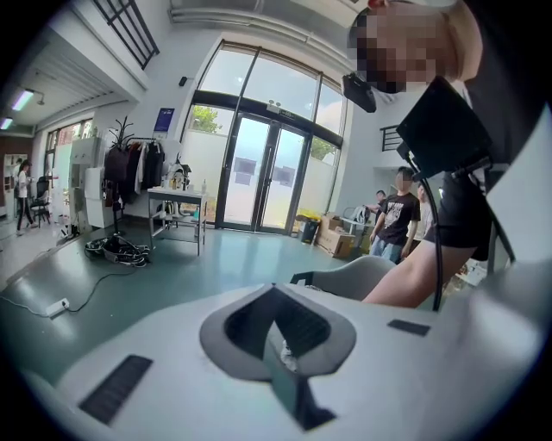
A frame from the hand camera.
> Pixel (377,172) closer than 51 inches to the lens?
No
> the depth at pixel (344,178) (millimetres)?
2780 millimetres
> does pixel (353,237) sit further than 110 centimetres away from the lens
Yes
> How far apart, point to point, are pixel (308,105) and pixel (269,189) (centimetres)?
221.4 centimetres
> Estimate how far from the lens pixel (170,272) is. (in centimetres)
106.3 centimetres
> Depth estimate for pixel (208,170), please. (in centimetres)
220.3 centimetres
